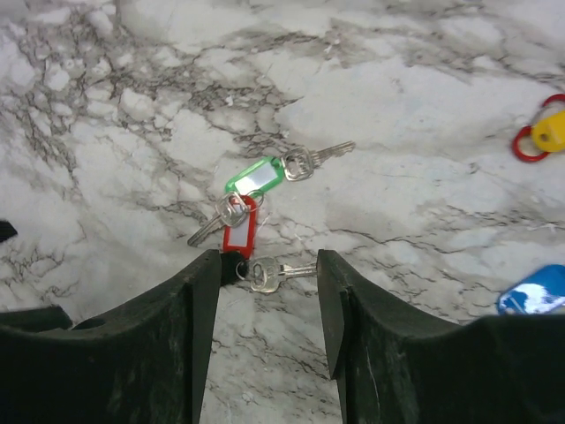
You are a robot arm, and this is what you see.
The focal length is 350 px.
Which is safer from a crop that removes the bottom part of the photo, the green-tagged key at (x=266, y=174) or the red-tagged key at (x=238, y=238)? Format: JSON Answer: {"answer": "the green-tagged key"}
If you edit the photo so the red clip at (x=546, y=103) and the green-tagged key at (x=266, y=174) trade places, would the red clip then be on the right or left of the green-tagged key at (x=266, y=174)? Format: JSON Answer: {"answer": "left"}
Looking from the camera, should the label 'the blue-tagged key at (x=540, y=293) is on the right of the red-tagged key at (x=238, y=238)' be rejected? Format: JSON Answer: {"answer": "no"}
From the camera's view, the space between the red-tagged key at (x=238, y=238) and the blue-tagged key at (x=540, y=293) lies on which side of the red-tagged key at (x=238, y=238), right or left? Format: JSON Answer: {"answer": "right"}
